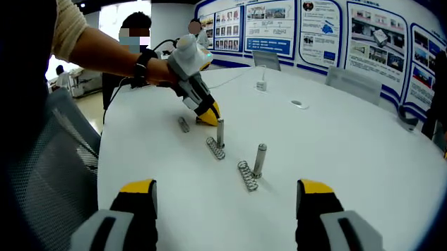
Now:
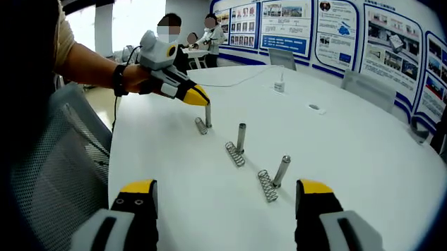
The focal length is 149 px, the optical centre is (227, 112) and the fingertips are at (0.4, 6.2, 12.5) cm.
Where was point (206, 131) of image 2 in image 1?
[188, 129]
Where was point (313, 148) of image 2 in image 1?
[295, 140]
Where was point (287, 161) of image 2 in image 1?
[263, 149]
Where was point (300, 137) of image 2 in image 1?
[281, 130]
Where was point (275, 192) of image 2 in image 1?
[255, 181]
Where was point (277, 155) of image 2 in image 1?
[256, 146]
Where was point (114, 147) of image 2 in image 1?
[103, 147]
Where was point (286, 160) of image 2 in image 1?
[262, 148]
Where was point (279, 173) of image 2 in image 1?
[258, 162]
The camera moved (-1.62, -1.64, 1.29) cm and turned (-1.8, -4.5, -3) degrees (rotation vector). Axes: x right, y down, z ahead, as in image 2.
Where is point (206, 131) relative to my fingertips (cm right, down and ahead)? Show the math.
In image 1: (188, 129)
Lens distortion: small
With the camera's turn undone = (188, 129) rotated by (1.8, 4.5, 3) degrees = (200, 122)
Parallax in y = 122 - 131 = -9 px, too small to triangulate
Depth by eye ≈ 30.8 cm
Right of the camera = (x - centre x) * depth / focal length = (206 - 227) * 30.8 / 149 = -4.3 cm
Down from the camera = (y - centre y) * depth / focal length = (131 - 112) * 30.8 / 149 = 3.9 cm
Offset = (right, down, depth) - fingertips = (-4.3, 3.9, 30.8) - (0.4, 6.2, 12.5) = (-4.7, -2.3, 18.3) cm
Would the fingertips close on that exact spot? no
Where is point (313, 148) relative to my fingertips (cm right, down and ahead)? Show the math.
In image 1: (295, 140)
Lens distortion: too large to triangulate
Depth by eye ≈ 26.9 cm
Right of the camera ≈ 18.2 cm
Down from the camera ≈ 7.6 cm
Offset = (right, down, depth) - fingertips = (18.2, 7.6, 26.9) - (0.4, 6.2, 12.5) = (17.8, 1.4, 14.4) cm
Would the fingertips close on that exact spot? no
